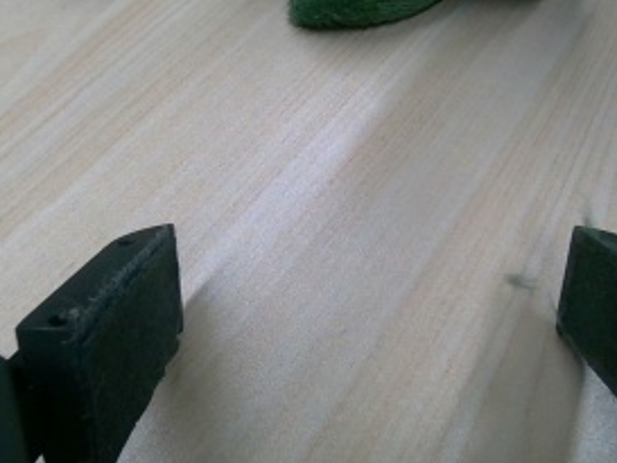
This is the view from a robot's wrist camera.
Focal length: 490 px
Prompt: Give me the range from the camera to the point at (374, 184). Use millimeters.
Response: 120 millimeters.

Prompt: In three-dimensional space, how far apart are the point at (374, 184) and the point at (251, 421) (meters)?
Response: 0.060 meters.

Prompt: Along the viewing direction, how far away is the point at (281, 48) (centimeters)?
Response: 14.2 centimeters.

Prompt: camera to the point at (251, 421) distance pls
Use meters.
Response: 0.096 meters.

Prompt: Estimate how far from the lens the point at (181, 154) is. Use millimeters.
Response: 125 millimeters.

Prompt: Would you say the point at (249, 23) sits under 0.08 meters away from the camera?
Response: Nope.

